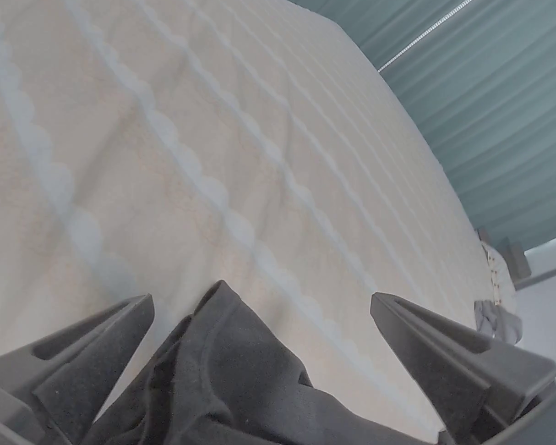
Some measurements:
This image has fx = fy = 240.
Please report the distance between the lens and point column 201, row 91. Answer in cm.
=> roughly 17.0 centimetres
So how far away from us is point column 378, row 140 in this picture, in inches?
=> roughly 17.0 inches
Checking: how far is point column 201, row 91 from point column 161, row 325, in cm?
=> roughly 17.1 centimetres
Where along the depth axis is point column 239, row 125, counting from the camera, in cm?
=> roughly 18.8 centimetres
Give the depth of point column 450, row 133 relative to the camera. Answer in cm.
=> roughly 120.3 centimetres
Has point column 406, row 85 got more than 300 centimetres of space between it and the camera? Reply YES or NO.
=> NO
